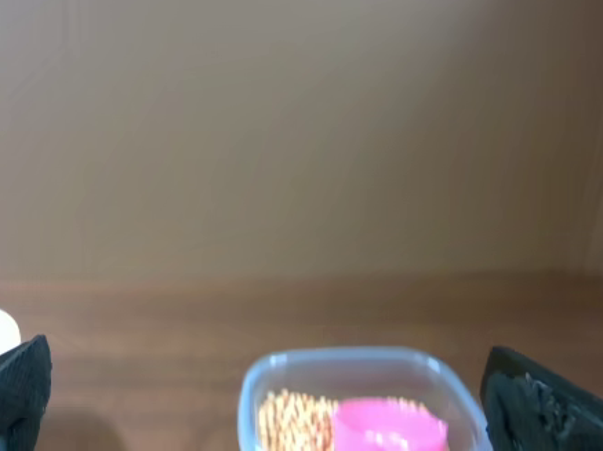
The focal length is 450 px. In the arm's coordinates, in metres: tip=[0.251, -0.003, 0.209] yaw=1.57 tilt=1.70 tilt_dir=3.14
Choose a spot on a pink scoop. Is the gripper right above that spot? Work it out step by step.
Pink scoop: at (377, 424)
Spot straight below the gripper: below the picture
Error right in the picture ~ 0.079 m
Error up in the picture ~ 0.179 m
Picture right, in the arm's axes = (cos(yaw), sin(yaw)) = (cos(1.57), sin(1.57)) = (0.001, 1.000)
Picture up, in the arm's axes = (-sin(yaw), cos(yaw)) = (-1.000, 0.001)
Move = error right * picture right + error up * picture up = 0.079 * (0.001, 1.000) + 0.179 * (-1.000, 0.001) = (-0.179, 0.079) m
Goal = tip + move = (0.251, -0.003) + (-0.179, 0.079) = (0.072, 0.076) m
Length of the move = sqrt((-0.179)**2 + 0.079**2) = 0.196 m
Lined up (within 0.02 m)? 0.196 >= 0.02, so no
